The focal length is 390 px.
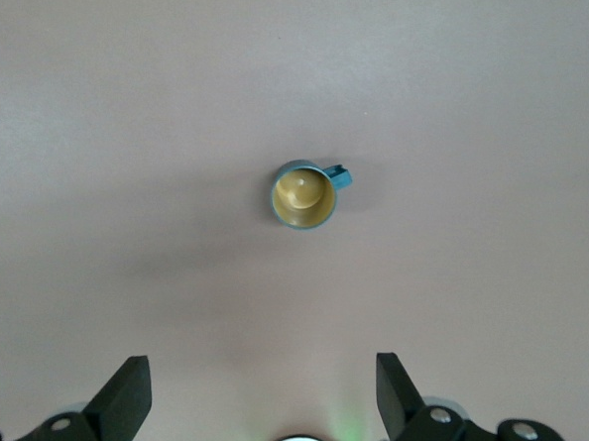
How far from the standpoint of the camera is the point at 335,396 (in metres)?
0.676

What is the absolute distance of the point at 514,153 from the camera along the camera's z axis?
55.8 cm

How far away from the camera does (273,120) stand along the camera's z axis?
542 millimetres

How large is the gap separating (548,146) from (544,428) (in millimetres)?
574

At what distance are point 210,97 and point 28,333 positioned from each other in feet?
1.647

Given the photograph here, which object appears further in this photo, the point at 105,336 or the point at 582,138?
the point at 105,336

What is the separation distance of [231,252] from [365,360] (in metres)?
0.295

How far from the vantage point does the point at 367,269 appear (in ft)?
1.993

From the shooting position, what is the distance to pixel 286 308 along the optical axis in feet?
2.052

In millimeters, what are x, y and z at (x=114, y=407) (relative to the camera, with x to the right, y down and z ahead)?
(-56, 59, 118)

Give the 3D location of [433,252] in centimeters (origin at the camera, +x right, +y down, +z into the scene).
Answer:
(21.7, 5.0, 60.0)

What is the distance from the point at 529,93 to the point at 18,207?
0.764 m

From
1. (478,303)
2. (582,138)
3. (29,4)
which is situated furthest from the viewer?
(478,303)

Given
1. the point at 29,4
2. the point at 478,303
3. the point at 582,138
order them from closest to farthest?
1. the point at 29,4
2. the point at 582,138
3. the point at 478,303

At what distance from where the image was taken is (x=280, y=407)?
68.1cm

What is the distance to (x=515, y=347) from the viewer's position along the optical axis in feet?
2.130

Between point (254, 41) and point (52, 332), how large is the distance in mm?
570

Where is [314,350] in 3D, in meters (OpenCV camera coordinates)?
(0.034, 0.220, 0.648)

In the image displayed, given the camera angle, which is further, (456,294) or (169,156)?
(456,294)

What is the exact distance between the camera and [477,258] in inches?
23.74

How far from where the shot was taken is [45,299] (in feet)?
2.023

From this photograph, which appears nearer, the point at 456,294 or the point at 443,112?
the point at 443,112

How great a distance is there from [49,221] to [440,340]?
0.657 m
